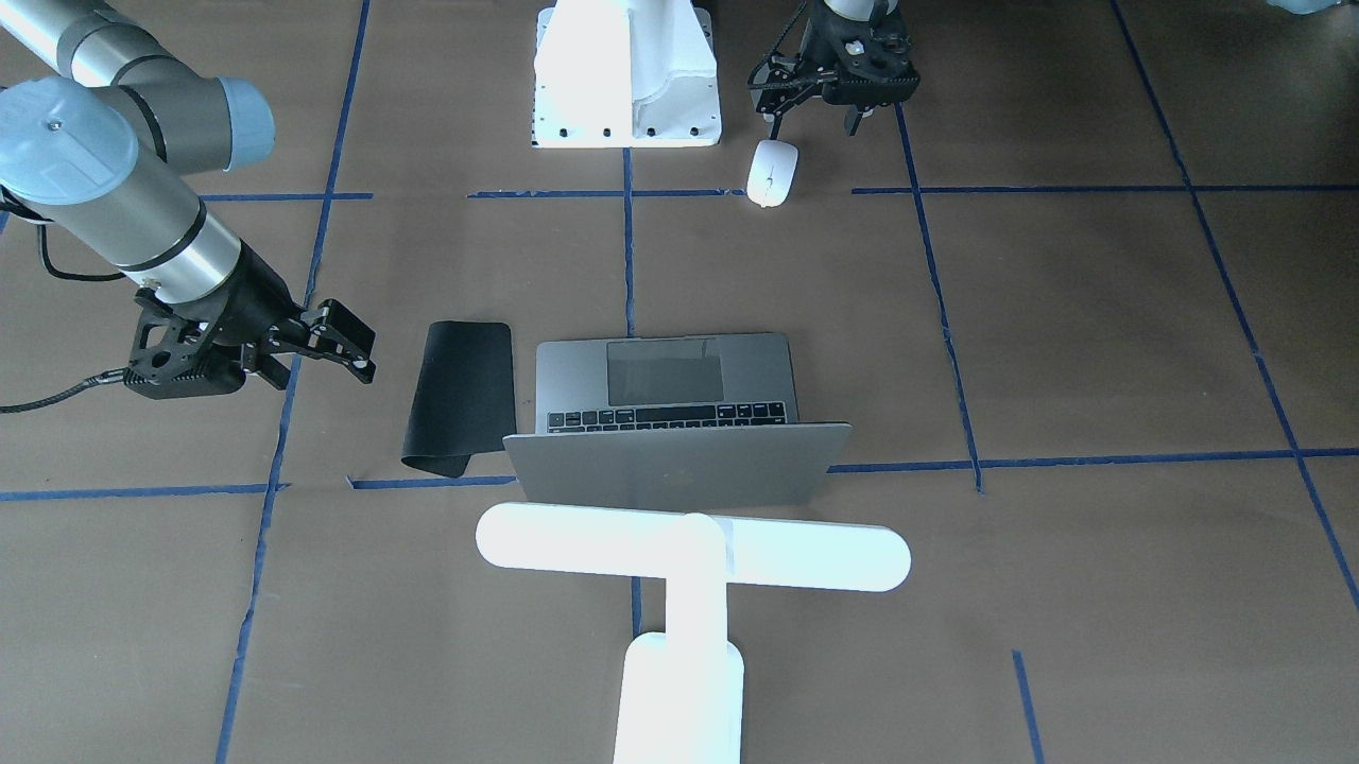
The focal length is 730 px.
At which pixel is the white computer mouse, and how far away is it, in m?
(774, 163), 1.001 m
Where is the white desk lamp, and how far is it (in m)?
(682, 692), 0.421 m
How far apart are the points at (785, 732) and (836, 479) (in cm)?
27.2
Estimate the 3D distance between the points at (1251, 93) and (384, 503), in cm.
137.6
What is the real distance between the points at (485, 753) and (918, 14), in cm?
119.8
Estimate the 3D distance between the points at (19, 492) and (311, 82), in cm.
64.2
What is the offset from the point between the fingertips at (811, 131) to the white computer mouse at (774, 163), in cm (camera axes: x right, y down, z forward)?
-2.0, -1.7, 17.6
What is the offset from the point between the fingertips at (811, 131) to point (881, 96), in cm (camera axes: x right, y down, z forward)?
3.3, 2.8, -17.0
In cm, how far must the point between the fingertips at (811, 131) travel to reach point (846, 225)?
19.4
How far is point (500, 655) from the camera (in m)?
0.751
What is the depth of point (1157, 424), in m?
0.886
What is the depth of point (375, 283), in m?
0.923
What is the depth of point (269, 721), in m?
0.721
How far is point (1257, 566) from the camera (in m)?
0.818
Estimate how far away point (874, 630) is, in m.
0.777
